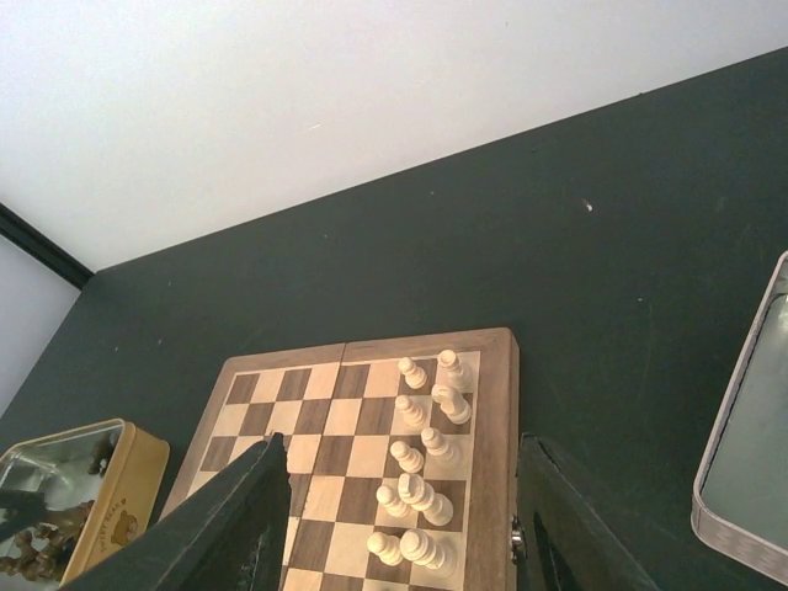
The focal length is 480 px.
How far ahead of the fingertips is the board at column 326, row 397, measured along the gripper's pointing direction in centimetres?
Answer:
Close to 24.5 centimeters.
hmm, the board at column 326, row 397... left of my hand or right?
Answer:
Left, as far as I can tell.
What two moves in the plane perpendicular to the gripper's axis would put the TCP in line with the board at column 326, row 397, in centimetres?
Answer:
It's 5.8 centimeters to the left and 17.3 centimeters down in the gripper's frame.
